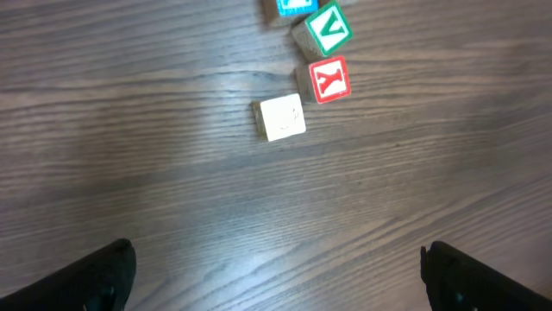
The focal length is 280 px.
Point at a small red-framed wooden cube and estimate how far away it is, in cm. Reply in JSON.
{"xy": [323, 77], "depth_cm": 21.0}
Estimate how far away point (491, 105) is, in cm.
30.4
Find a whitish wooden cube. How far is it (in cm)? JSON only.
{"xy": [279, 111], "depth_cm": 20.6}
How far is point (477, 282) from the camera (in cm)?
7.1
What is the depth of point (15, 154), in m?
0.19
